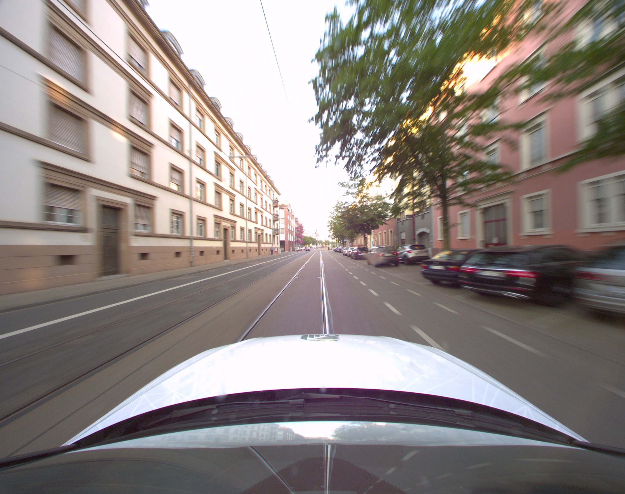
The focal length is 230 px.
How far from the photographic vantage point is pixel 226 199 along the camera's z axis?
2638 cm

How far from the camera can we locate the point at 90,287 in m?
9.38

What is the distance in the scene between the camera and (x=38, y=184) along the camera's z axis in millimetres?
8721

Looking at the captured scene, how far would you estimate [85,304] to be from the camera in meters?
6.88

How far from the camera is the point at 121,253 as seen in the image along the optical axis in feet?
41.0

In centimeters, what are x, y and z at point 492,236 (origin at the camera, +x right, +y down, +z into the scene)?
(1123, -60, 1498)

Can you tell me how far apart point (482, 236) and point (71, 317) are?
19.7 metres

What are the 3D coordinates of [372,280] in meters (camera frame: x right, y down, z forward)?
(2.55, 1.56, 10.75)

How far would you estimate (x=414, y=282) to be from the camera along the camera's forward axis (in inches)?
391

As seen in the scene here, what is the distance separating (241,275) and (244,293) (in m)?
5.43

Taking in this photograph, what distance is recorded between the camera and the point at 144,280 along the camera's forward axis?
11398 mm

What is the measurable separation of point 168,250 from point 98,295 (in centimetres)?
845

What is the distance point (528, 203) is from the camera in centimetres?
1207

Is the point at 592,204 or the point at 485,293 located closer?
the point at 485,293

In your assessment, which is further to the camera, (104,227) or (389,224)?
(389,224)

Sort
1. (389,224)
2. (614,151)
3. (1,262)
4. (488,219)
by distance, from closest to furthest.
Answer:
(614,151) → (1,262) → (488,219) → (389,224)

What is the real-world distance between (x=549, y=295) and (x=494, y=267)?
121cm

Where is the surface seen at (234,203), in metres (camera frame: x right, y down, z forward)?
(-10.15, -5.12, 28.96)

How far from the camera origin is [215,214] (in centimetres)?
2330

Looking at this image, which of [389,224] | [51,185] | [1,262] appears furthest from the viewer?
[389,224]

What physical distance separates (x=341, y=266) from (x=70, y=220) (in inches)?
598

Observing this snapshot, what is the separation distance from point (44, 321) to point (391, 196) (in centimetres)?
1503

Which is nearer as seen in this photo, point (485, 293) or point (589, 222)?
point (485, 293)
